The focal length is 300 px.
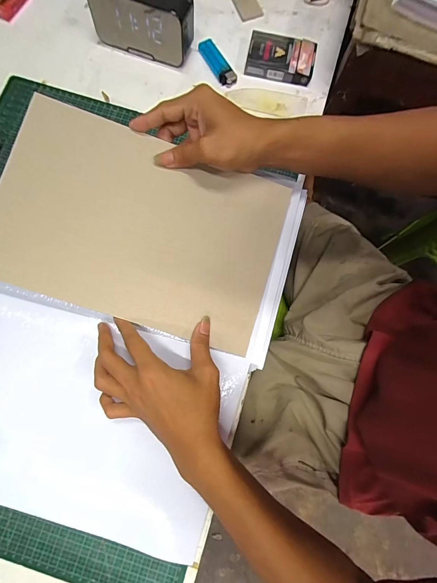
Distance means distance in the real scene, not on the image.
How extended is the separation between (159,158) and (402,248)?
0.730m

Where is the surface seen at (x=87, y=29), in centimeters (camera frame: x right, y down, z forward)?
(-20.5, -39.9, 49.6)

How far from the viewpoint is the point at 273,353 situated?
1.679 feet

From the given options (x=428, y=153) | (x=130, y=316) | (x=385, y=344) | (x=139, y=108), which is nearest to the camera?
(x=130, y=316)

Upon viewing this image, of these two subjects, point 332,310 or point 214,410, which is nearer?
point 214,410

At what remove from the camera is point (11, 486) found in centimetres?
30.5

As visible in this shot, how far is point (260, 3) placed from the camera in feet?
1.787

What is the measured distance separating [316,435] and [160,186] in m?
0.396

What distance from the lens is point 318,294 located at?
52.4 cm

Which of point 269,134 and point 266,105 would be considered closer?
point 269,134

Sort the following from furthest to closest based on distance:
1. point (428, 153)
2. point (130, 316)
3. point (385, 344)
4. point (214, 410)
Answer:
point (385, 344), point (428, 153), point (130, 316), point (214, 410)

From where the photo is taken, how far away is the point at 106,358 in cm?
28.2

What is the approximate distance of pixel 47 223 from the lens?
1.043 feet

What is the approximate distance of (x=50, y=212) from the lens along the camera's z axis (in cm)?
32.1

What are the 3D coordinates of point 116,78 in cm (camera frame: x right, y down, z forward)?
(-15.6, -31.5, 47.9)

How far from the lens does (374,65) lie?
44.6 centimetres

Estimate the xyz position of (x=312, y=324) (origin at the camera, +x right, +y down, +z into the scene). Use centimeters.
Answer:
(14.8, 5.7, 47.8)

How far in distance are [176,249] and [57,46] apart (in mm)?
415

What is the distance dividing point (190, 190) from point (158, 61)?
0.279 metres

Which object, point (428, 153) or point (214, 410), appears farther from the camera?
point (428, 153)

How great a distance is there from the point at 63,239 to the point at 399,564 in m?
1.333

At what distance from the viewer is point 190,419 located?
24.9 centimetres

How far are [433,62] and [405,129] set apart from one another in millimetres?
159
